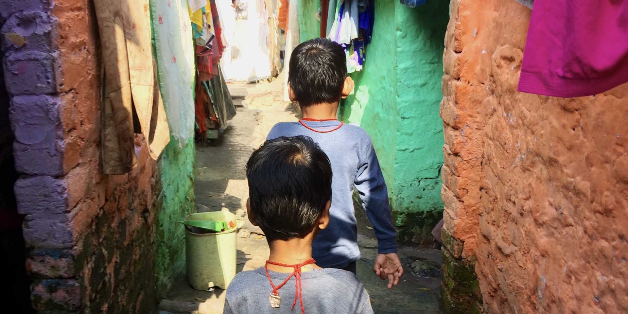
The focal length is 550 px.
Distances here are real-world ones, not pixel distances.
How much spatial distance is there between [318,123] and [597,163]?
1.04 m

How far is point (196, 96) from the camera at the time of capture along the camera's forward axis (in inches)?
334

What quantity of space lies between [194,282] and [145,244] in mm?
981

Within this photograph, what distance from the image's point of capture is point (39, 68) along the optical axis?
6.74ft

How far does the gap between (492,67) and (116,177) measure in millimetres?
2046

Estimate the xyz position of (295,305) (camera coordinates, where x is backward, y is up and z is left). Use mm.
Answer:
(-1438, -385, 48)

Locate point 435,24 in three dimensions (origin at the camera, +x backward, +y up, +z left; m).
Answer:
(-4.94, 1.19, -1.09)

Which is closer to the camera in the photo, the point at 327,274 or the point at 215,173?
the point at 327,274

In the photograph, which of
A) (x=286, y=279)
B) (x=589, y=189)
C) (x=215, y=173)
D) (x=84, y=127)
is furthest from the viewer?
(x=215, y=173)

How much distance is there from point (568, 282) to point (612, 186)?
0.48m

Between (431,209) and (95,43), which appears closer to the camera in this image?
(95,43)

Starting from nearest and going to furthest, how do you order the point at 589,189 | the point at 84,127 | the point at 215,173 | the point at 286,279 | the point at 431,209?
the point at 286,279
the point at 589,189
the point at 84,127
the point at 431,209
the point at 215,173

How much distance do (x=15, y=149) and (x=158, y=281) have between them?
195 cm

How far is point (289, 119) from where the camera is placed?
10922 millimetres

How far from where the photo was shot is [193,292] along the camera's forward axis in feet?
14.0

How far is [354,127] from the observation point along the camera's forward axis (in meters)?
2.30

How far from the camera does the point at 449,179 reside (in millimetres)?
3531

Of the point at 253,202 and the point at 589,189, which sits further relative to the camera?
the point at 589,189

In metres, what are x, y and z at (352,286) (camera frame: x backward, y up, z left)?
(-1.51, -0.35, -0.11)

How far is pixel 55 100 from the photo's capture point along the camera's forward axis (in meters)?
2.07

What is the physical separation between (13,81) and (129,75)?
487 mm

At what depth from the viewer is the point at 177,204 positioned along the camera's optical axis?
15.1ft

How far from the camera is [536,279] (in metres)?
2.32
